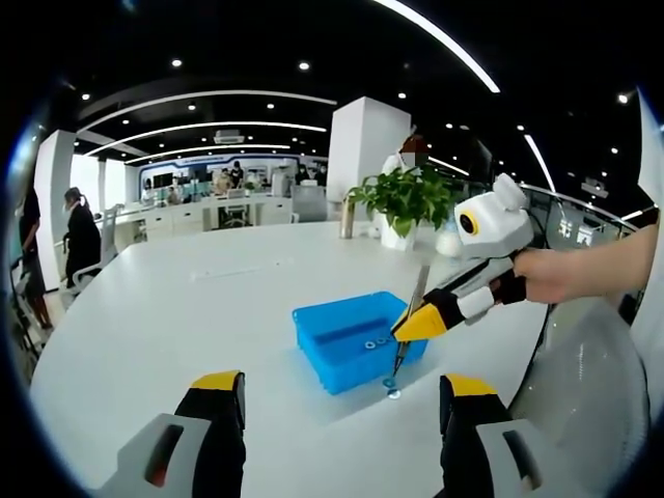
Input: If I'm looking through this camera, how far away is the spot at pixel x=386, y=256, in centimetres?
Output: About 72.4 centimetres
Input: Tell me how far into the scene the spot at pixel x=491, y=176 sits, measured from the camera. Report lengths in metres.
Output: About 1.674 metres
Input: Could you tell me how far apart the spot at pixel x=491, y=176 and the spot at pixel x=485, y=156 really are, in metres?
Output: About 0.274 metres
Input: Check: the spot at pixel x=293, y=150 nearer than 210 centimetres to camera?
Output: No
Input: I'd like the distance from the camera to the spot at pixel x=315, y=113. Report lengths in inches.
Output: About 140.1 inches
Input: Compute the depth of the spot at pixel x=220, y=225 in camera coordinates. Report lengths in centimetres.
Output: About 384.1 centimetres
